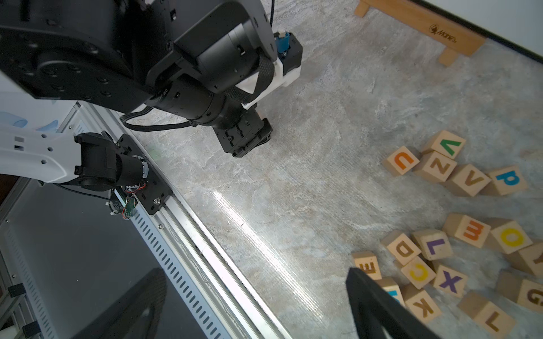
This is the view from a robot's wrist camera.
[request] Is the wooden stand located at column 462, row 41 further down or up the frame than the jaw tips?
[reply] Up.
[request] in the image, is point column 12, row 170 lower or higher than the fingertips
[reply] Higher.
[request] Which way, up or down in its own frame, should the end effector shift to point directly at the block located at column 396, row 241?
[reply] Down.
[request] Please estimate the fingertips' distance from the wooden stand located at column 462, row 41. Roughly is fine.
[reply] Approx. 37 cm.
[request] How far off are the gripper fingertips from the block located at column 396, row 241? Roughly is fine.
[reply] Approx. 26 cm.
